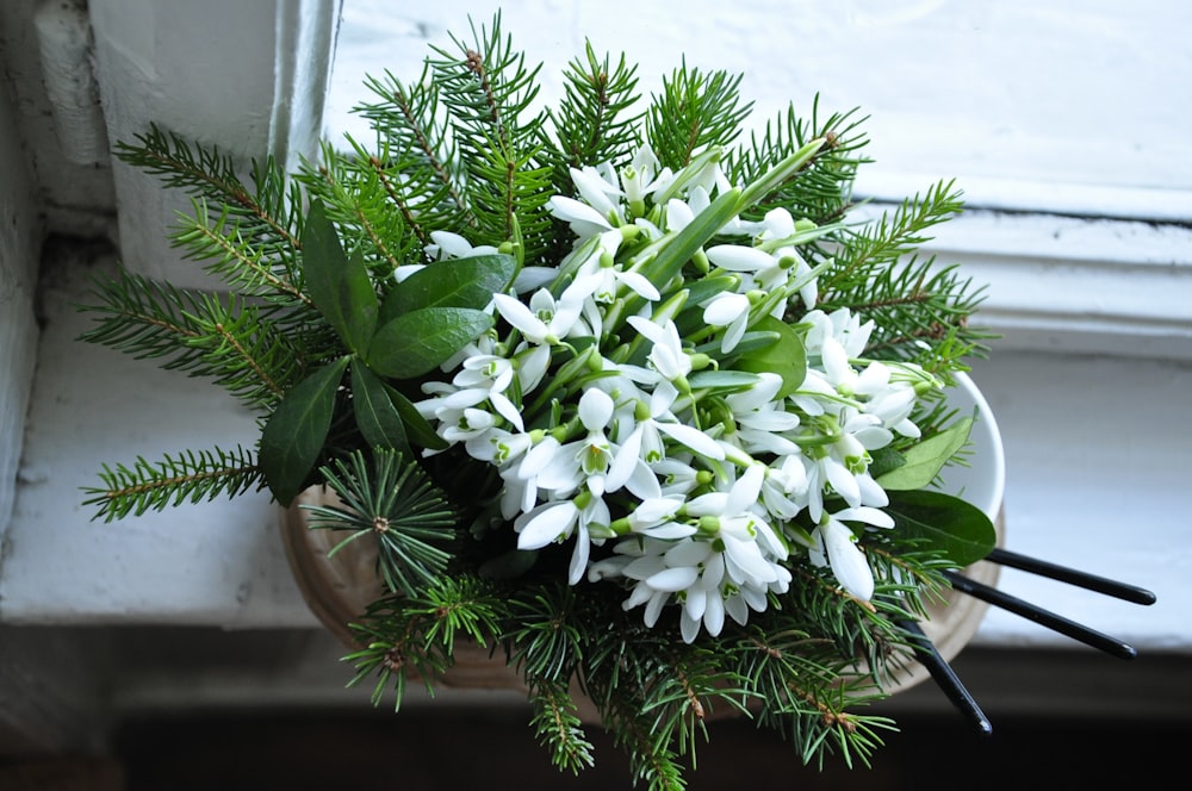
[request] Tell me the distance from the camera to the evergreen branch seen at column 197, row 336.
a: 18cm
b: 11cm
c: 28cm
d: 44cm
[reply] d
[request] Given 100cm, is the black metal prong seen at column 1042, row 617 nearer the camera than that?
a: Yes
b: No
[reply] a
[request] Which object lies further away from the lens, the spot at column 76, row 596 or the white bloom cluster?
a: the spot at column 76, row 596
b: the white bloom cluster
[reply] a
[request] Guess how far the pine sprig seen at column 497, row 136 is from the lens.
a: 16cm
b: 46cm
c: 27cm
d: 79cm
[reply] b
